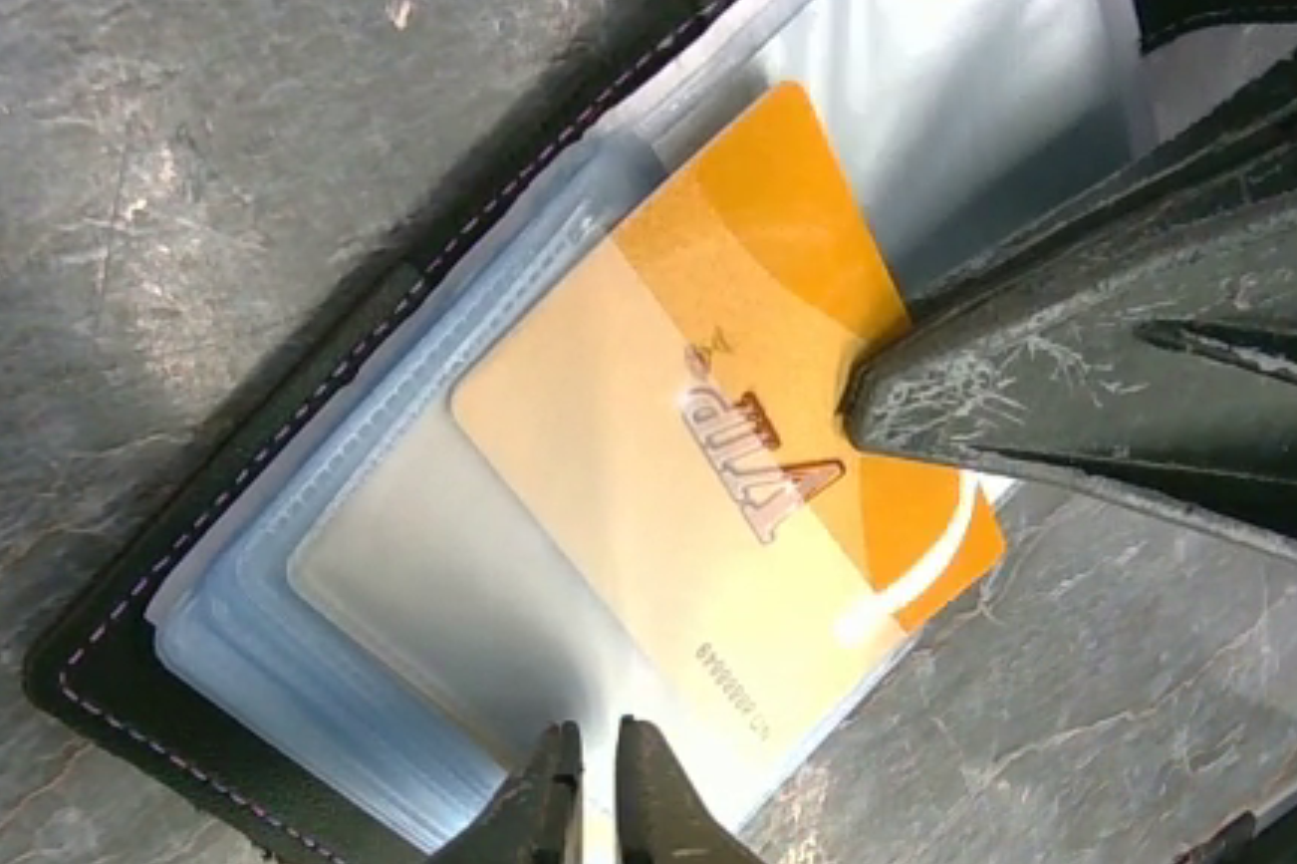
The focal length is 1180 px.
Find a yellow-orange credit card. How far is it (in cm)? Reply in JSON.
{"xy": [652, 408], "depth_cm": 14.1}
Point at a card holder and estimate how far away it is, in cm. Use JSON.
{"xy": [94, 674], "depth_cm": 11.6}
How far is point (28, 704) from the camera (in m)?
0.12
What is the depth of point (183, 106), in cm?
10.7
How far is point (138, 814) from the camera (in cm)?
13.2
